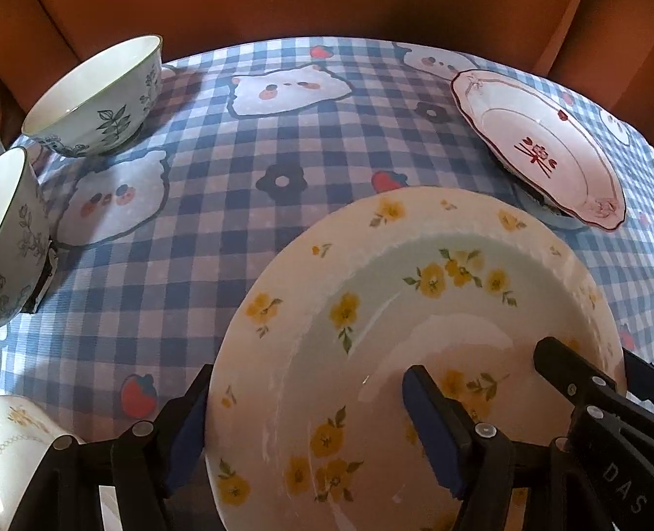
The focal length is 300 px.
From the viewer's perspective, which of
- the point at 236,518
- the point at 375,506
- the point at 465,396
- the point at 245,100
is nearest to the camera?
the point at 236,518

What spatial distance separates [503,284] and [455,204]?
45 mm

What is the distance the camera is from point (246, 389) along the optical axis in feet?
0.30

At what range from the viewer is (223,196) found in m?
0.17

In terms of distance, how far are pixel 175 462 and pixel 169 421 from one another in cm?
1.4

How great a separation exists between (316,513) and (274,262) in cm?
9.6

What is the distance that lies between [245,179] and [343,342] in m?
0.12

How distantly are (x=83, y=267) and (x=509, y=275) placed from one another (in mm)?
240

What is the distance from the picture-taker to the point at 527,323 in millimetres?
125

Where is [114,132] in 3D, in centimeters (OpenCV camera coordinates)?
(-14.2, -9.5, 15.3)

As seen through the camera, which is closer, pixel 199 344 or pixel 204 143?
pixel 199 344

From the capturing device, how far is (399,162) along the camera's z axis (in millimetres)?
184

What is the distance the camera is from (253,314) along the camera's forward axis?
10.1cm

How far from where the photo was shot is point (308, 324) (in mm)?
103

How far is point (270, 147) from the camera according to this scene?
185 millimetres

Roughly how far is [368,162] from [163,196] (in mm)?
131

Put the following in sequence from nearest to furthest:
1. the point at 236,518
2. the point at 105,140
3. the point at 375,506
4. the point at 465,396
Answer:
the point at 236,518 < the point at 375,506 < the point at 465,396 < the point at 105,140

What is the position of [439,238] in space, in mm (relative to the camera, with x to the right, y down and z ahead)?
(48, -12, 122)

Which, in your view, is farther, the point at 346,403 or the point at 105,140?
the point at 105,140

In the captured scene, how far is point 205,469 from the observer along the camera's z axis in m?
0.10

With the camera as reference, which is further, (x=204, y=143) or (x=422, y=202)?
(x=204, y=143)

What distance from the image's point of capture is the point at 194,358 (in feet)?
0.41

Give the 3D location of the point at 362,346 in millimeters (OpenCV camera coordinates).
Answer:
(14, 33, 118)
